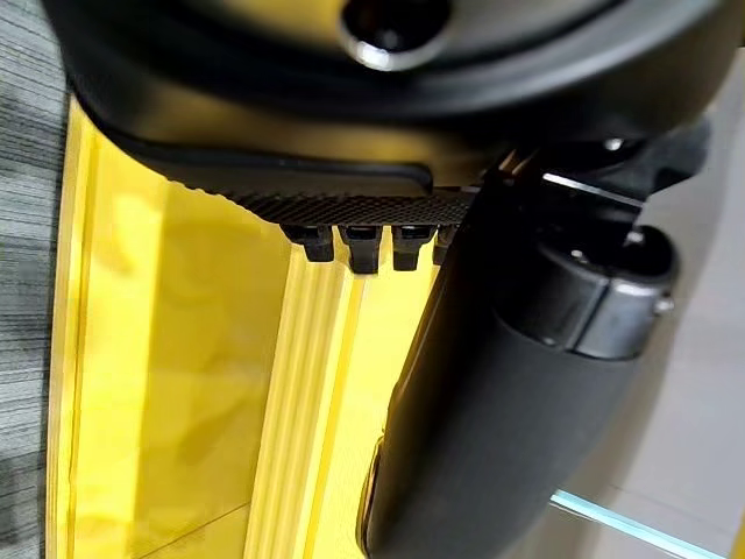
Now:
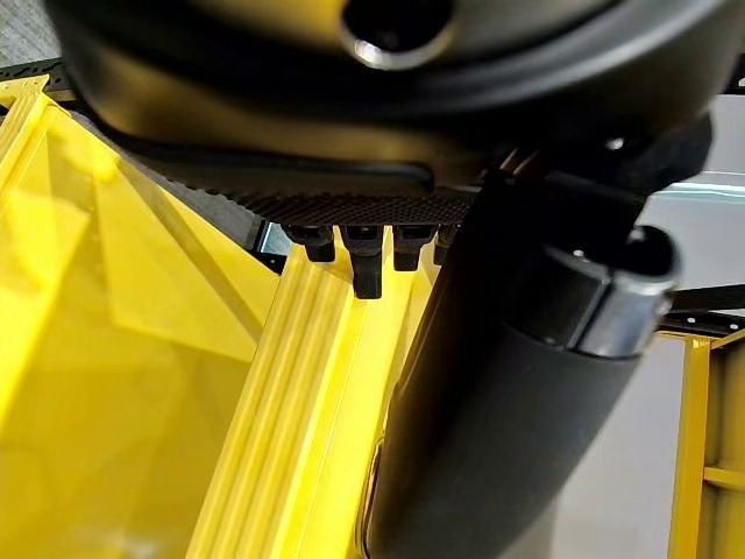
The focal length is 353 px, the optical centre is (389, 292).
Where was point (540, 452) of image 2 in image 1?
on the gripper
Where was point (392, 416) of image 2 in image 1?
on the gripper
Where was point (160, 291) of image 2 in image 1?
hidden
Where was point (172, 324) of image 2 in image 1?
hidden
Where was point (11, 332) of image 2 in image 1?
hidden
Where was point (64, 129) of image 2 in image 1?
out of view
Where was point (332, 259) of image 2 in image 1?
on the gripper
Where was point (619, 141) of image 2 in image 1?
on the gripper
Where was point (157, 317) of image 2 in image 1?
hidden
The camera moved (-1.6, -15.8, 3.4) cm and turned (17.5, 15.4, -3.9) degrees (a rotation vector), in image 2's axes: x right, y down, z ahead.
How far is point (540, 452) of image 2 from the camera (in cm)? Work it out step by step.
In image 1: it moves with the camera, so can't triangulate
Depth ≈ 6.3 cm
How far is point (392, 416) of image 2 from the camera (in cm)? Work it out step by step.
In image 1: it moves with the camera, so can't triangulate
Depth ≈ 8.7 cm
